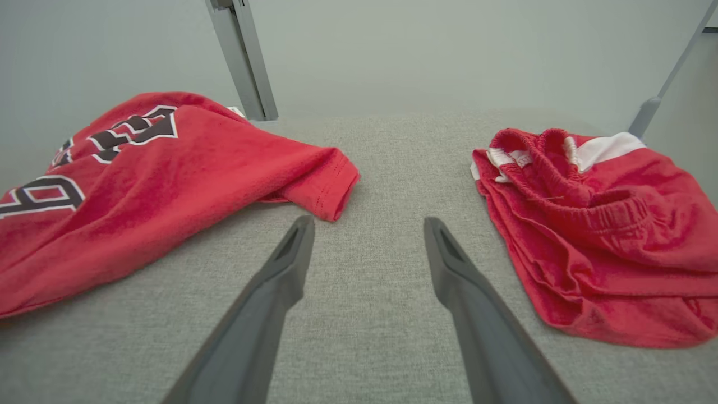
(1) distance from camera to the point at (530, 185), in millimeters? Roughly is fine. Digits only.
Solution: 202
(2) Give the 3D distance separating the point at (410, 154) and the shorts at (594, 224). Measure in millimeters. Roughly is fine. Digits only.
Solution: 162
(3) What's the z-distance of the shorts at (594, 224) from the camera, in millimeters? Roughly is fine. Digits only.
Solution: 156
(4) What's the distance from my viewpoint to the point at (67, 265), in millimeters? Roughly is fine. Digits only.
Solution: 170
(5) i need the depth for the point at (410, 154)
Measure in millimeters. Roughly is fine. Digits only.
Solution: 281
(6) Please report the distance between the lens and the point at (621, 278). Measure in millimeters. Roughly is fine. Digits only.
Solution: 152
